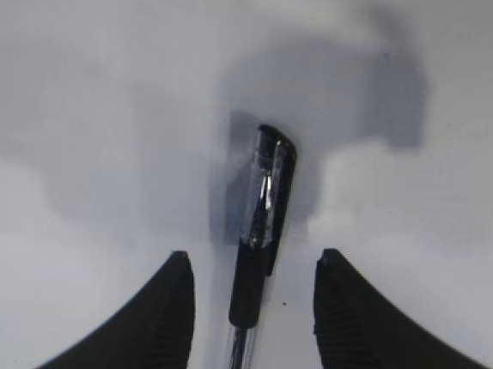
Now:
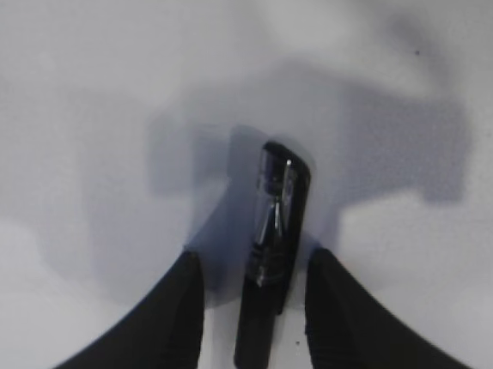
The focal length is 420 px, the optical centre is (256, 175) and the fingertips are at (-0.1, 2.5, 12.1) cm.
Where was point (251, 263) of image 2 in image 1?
[246, 228]
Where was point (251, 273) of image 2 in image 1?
[245, 237]
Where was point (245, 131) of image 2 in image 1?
[242, 115]
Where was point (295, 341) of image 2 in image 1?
[282, 302]
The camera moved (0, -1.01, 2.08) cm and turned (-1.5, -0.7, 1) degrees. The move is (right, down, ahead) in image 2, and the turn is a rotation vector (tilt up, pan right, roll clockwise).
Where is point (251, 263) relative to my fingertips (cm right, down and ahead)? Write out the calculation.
Same point in image 1: (246, 228)
Lens distortion: small
Without the rotation = (246, 228) rotated by (1.5, 0.7, -1) degrees = (252, 217)
Shift in y = 217 − 263 = -46 px
Pixels from centre = 217 − 175 = 42 px
Depth = (focal length × move down − pixels from centre × move ahead) / shift = (420 × (-1.01) − 42 × 2.08) / (-46) = (-424.2 − 87.36) / (-46) = -511.56 / (-46) = 11.1 cm
Right of the camera = (x − centre x) × depth / focal length = (251 − 256) × 11.1 / 420 = -0.1 cm
Down from the camera = (y − centre y) × depth / focal length = (263 − 175) × 11.1 / 420 = 2.3 cm
From the fingertips = (right, down, depth) − fingertips = (-0.1, 2.3, 11.1) − (-0.1, 2.5, 12.1) = (0.0, -0.2, -1.0) cm
Between the fingers? yes
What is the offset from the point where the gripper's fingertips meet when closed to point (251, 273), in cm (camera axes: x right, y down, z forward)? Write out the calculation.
Same point in image 1: (245, 237)
Lens distortion: small
Without the rotation = (245, 237) rotated by (1.5, 0.7, -1) degrees = (251, 226)
Shift in y = 226 − 273 = -47 px
Pixels from centre = 226 − 175 = 51 px
Depth = (focal length × move down − pixels from centre × move ahead) / shift = (420 × (-1.01) − 51 × 2.08) / (-47) = (-424.2 − 106.08) / (-47) = -530.28 / (-47) = 11.3 cm
Right of the camera = (x − centre x) × depth / focal length = (251 − 256) × 11.3 / 420 = -0.1 cm
Down from the camera = (y − centre y) × depth / focal length = (273 − 175) × 11.3 / 420 = 2.6 cm
From the fingertips = (right, down, depth) − fingertips = (-0.1, 2.6, 11.3) − (-0.1, 2.5, 12.1) = (0.0, 0.1, -0.8) cm
Between the fingers? yes
